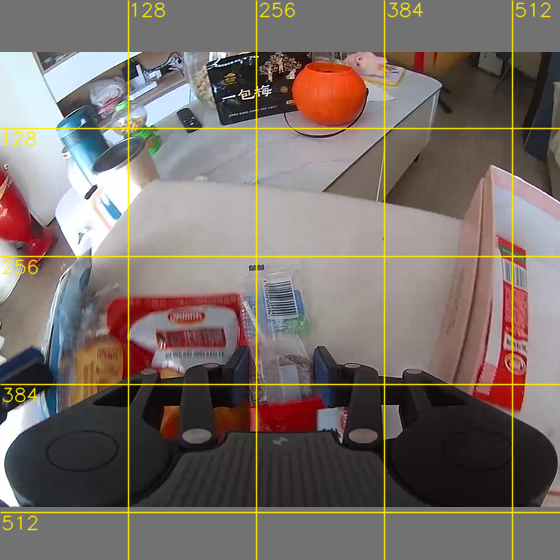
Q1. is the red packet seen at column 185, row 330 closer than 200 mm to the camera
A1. Yes.

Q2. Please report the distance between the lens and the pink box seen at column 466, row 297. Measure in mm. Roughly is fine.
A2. That's 136 mm.

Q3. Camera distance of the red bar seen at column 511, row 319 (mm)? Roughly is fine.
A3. I'd estimate 144 mm.

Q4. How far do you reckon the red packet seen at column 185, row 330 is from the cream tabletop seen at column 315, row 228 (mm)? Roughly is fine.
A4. The distance is about 124 mm.

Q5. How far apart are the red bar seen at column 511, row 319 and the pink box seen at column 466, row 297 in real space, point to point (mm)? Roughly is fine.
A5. It's about 57 mm.

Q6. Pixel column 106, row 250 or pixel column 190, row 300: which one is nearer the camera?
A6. Pretty sure it's pixel column 190, row 300.

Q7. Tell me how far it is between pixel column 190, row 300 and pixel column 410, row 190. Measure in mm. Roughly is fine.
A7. Straight line: 1012 mm.

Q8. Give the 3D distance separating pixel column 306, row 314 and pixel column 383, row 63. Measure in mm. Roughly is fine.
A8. ~887 mm

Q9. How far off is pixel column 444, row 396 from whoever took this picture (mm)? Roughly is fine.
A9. It's about 70 mm away.

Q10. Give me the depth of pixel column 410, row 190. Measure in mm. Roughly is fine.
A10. 951 mm, roughly.

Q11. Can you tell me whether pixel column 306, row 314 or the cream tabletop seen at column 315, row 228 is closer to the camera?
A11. Pixel column 306, row 314 is nearer the lens.

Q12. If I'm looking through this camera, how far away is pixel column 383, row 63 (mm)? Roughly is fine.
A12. It's about 639 mm away.

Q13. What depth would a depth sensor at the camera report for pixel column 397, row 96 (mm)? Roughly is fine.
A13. About 610 mm.

